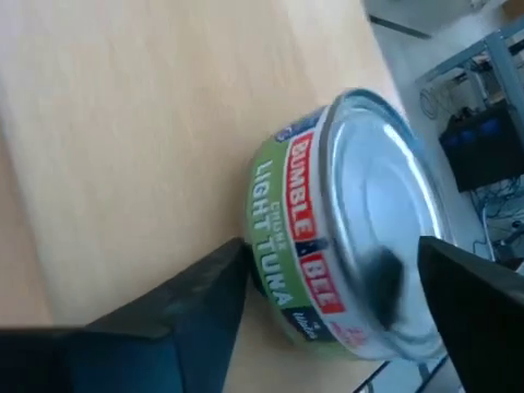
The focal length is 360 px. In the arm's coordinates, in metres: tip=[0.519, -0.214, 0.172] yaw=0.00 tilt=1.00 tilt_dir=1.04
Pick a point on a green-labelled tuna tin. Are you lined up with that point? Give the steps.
Green-labelled tuna tin: pixel (330, 219)
Spot straight below the gripper: (334, 258)
Gap right in the picture ~ -0.020 m
Gap up in the picture ~ 0.001 m
Picture right, in the arm's axes = (cos(yaw), sin(yaw)) = (cos(0.00), sin(0.00)) = (1.000, 0.000)
Picture up, in the arm's axes = (-sin(yaw), cos(yaw)) = (0.000, 1.000)
Move = gap right * picture right + gap up * picture up = -0.020 * (1.000, 0.000) + 0.001 * (0.000, 1.000) = (-0.020, 0.001) m
New position = tip + move = (0.519, -0.214) + (-0.020, 0.001) = (0.499, -0.213) m
Length of the move = sqrt((-0.020)**2 + 0.001**2) = 0.02002 m
Lined up (within 0.02 m)? 0.02002 >= 0.02, so no
